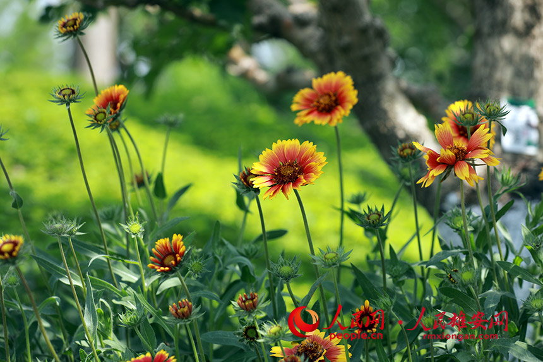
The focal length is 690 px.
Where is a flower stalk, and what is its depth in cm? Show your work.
Location: (313, 253)
Edge pixels: (297, 190), (328, 324)
Apparent size = sqrt((328 - 297)^2 + (324 - 190)^2) = 138 px
Real size: about 14.0 cm
Distance from the camera = focal length * real size / apparent size = 690 * 14.0 / 138 = 70.0 cm
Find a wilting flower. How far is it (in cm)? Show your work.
Location: (456, 155)
Edge pixels: (426, 163), (485, 147)
Apparent size = sqrt((485 - 426)^2 + (163 - 147)^2) = 61 px
Real size: about 5.7 cm
Distance from the camera = focal length * real size / apparent size = 690 * 5.7 / 61 = 64.5 cm
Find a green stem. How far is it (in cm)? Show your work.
Location: (91, 198)
Edge pixels: (66, 107), (117, 287)
Apparent size = sqrt((117 - 66)^2 + (287 - 107)^2) = 187 px
Real size: about 20.3 cm
Distance from the camera = focal length * real size / apparent size = 690 * 20.3 / 187 = 74.9 cm
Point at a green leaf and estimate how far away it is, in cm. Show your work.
Location: (90, 312)
Edge pixels: (87, 274), (93, 342)
Apparent size = sqrt((93 - 87)^2 + (342 - 274)^2) = 68 px
Real size: about 6.8 cm
Distance from the camera = focal length * real size / apparent size = 690 * 6.8 / 68 = 69.0 cm
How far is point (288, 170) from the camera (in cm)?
69.4
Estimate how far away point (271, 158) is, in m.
0.703
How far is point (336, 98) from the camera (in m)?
0.867
